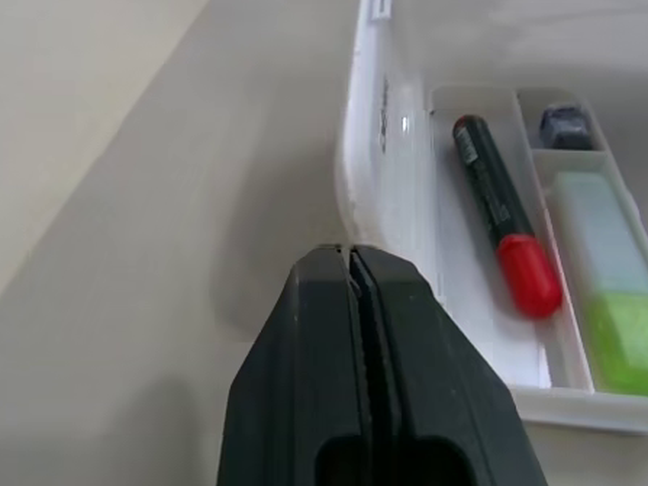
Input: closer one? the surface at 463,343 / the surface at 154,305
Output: the surface at 463,343
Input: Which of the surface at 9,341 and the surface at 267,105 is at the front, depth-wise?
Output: the surface at 9,341
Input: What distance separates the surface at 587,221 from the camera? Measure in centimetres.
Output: 21.7 cm
